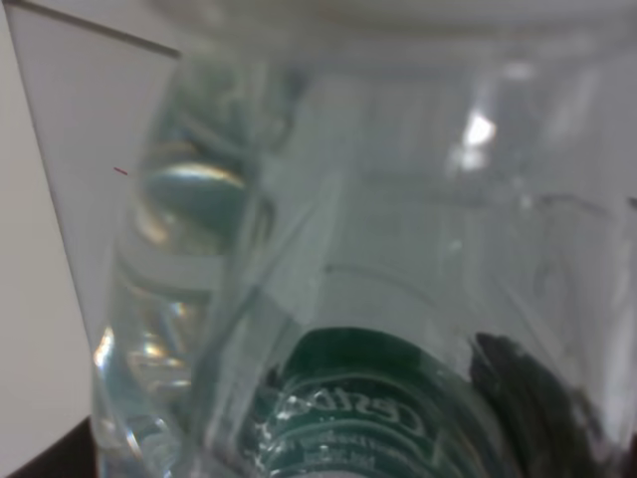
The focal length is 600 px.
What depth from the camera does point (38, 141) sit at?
0.951 feet

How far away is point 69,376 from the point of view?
0.403m

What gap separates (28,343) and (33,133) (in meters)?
0.124

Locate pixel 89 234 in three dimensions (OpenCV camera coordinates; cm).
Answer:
(-12.4, -0.4, 33.0)

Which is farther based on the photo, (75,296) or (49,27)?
(75,296)

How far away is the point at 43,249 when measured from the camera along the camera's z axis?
0.323 meters

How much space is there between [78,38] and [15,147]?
0.192ft

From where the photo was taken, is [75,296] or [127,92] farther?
[75,296]

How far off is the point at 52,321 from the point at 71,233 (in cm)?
6.0

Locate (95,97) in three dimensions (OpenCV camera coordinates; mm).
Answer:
(-101, -66, 275)

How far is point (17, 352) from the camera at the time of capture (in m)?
0.331

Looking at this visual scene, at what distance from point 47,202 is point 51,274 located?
4.8cm

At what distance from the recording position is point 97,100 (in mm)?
276

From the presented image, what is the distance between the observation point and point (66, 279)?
1.169 ft

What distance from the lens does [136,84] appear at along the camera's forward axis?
0.267 m

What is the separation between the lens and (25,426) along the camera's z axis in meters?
0.366

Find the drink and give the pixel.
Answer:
(339, 300)
